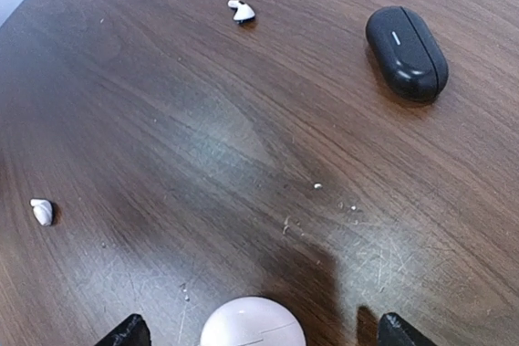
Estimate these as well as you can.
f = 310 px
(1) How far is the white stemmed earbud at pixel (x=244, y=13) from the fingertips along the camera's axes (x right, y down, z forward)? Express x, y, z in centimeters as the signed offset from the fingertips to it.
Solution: (-1.1, -17.0, 11.5)
